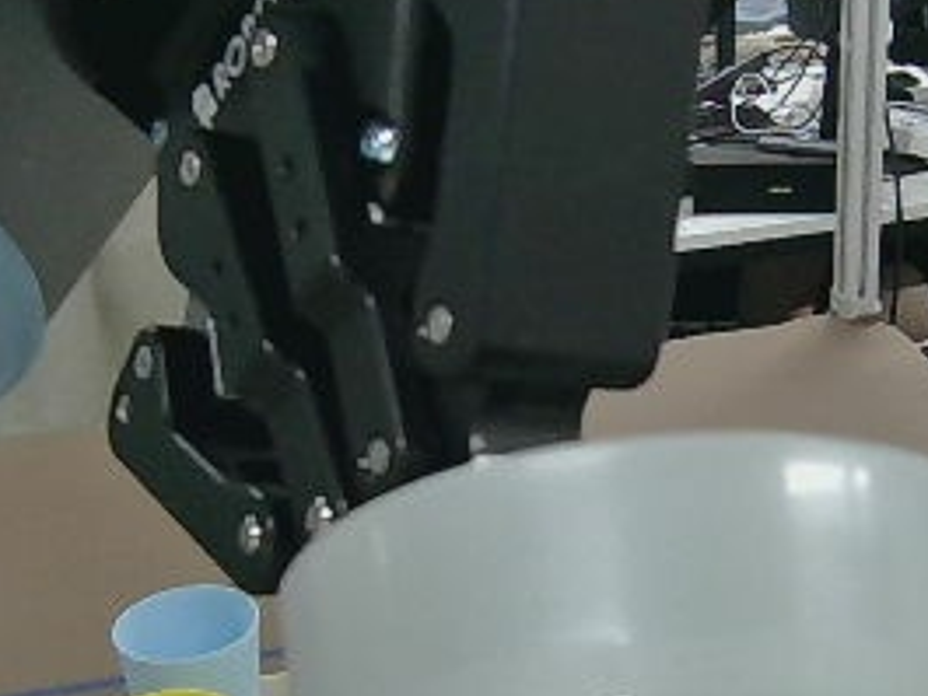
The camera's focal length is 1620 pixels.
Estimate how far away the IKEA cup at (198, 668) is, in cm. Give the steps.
Real span ≈ 6.8 cm
Endpoints: (124, 668), (257, 668)
Apparent span = 257 − 124 = 133 px
Depth = focal length × real span / apparent span = 1620 × 6.8 / 133 = 82.8 cm
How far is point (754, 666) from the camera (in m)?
0.146
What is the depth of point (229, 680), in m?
0.838
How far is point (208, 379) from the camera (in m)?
0.269
